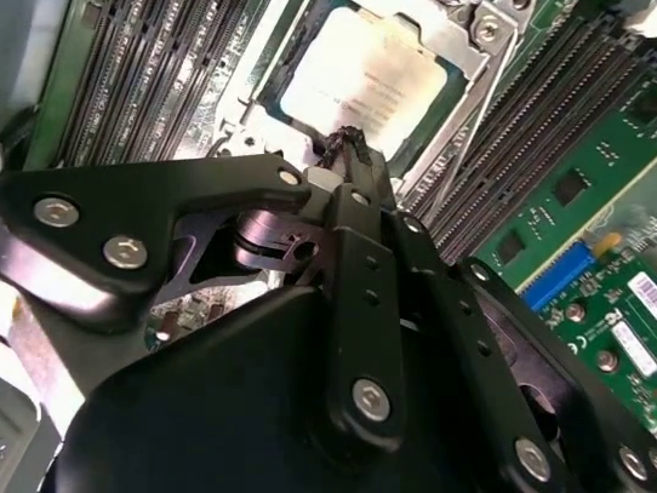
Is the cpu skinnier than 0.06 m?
Yes
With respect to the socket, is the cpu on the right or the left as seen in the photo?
Left
